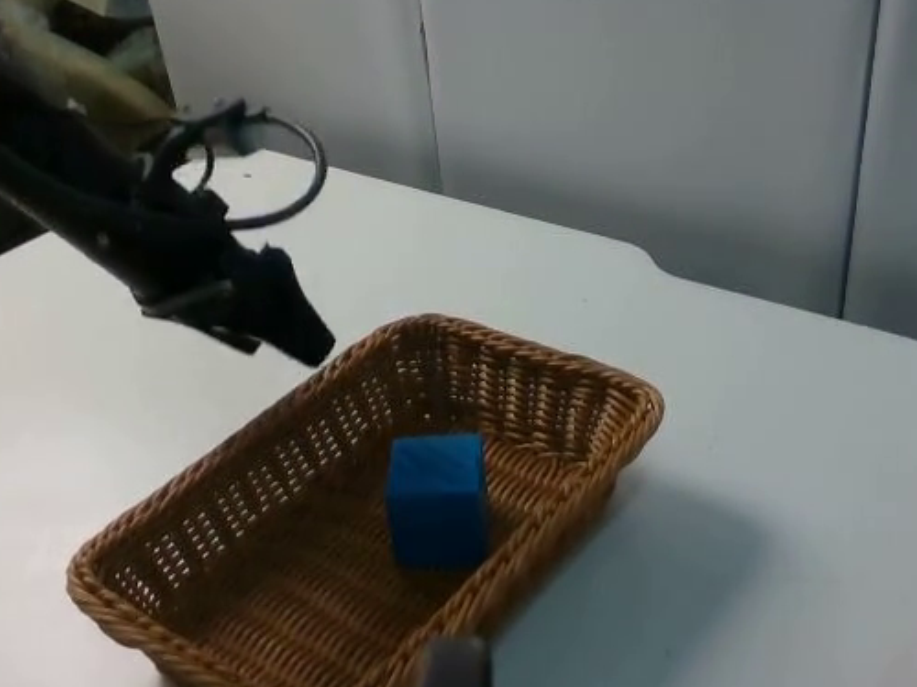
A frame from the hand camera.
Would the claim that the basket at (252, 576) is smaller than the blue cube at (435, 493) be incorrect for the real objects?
Yes.
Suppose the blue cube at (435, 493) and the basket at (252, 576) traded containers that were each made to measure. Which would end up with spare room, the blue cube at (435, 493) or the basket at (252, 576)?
The blue cube.
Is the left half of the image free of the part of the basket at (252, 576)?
No.
